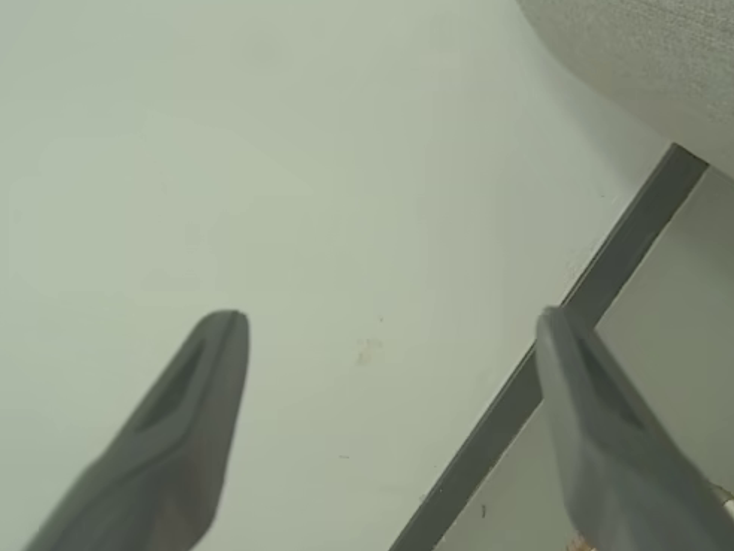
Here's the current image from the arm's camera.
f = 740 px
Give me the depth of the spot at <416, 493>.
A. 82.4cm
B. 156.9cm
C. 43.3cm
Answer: A. 82.4cm
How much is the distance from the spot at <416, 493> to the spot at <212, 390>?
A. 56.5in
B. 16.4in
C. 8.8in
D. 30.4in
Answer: D. 30.4in
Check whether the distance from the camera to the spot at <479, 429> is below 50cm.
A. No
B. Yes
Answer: A. No
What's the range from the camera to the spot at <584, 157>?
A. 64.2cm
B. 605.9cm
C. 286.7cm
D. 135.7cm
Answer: A. 64.2cm
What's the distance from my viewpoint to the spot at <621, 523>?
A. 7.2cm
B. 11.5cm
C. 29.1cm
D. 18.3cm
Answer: A. 7.2cm
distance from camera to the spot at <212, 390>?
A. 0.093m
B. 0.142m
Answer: A. 0.093m
